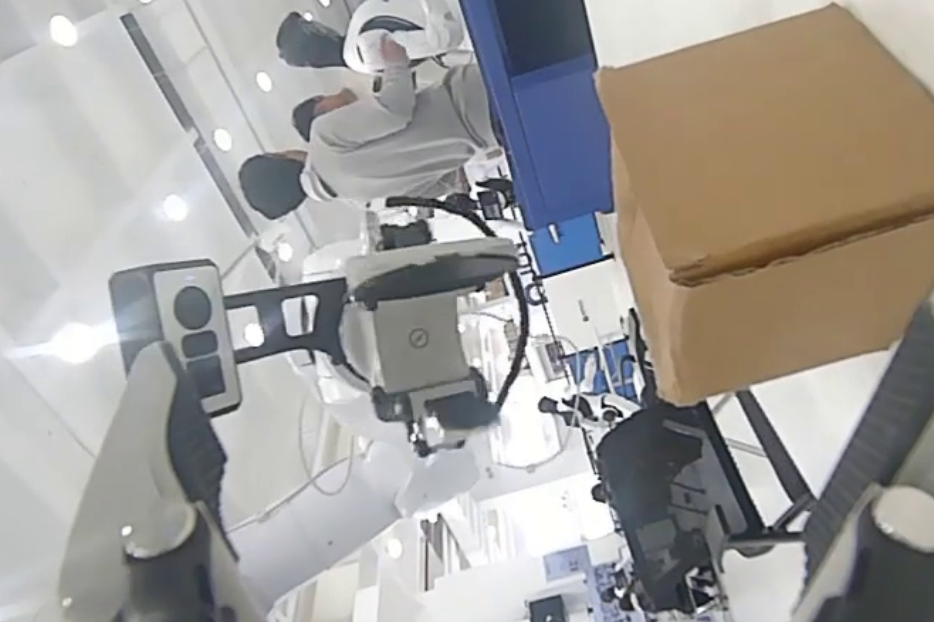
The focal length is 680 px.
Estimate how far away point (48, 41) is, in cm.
488.5
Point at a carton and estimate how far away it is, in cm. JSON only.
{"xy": [779, 182], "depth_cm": 17.1}
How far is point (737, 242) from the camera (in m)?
0.163
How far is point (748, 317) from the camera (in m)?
0.181
